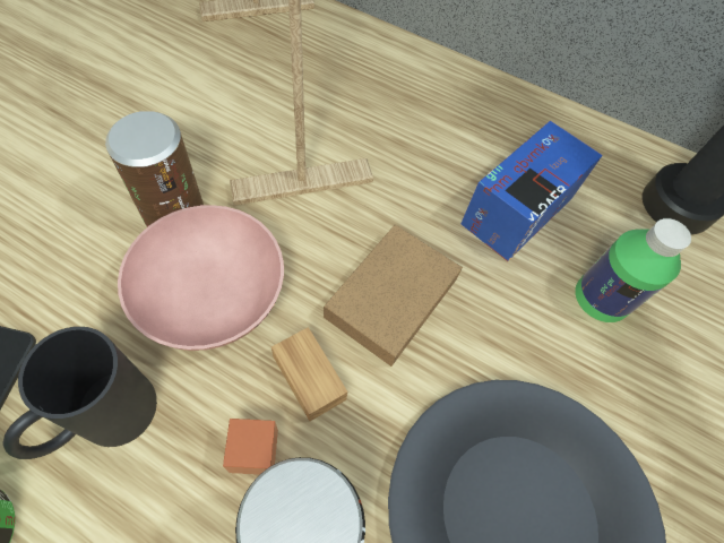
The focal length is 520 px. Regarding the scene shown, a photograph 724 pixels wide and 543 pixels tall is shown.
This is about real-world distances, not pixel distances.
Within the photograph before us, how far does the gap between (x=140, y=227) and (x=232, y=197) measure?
0.339 ft

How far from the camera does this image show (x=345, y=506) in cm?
31.6

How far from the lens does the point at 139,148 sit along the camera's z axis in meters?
0.449

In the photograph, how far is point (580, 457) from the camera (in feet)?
1.525

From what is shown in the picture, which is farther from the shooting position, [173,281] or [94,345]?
[173,281]

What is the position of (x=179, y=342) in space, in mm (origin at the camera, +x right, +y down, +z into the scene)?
(-167, 65, 468)

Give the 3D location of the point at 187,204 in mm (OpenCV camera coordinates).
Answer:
(-177, -68, 517)

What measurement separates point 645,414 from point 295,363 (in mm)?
327

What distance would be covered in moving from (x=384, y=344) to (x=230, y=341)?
0.138 metres

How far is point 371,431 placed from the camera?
18.44 inches

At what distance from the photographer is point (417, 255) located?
0.528 m

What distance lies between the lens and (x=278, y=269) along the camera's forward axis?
49.6 cm

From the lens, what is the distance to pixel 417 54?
0.716m

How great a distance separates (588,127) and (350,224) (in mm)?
340

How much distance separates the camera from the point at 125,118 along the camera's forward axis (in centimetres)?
46.5

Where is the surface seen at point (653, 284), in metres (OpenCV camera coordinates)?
(0.253, 0.011, 0.467)

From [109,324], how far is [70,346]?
98 millimetres

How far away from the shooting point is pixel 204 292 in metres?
0.517

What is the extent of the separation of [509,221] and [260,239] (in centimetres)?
24.8
